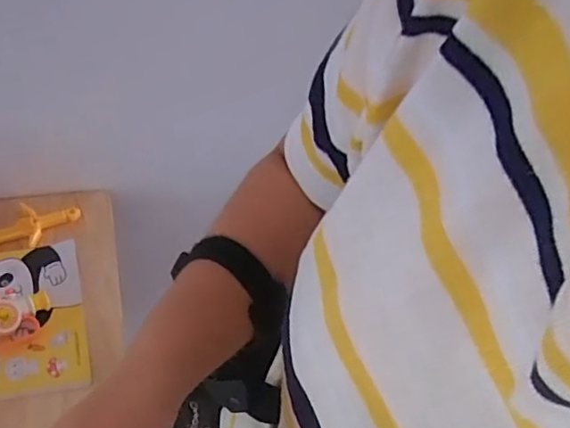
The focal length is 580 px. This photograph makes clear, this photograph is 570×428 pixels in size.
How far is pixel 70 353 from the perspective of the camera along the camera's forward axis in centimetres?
58.1

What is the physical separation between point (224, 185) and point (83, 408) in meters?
0.545

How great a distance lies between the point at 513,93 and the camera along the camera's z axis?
228mm

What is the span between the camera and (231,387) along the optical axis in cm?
36.7

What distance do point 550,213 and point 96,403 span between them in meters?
0.195

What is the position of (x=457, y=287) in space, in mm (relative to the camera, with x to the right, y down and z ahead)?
(61, 30, 234)

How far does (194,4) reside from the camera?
0.582 m

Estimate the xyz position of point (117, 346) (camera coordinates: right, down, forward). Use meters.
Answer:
(-0.189, 0.148, 0.608)

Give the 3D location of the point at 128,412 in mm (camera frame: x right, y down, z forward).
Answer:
(-73, 94, 252)

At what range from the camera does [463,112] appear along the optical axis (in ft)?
0.775

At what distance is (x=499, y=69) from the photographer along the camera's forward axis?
9.09 inches

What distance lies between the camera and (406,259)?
0.248m

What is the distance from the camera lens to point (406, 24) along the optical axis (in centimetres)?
25.8

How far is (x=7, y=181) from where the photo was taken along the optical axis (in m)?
0.681
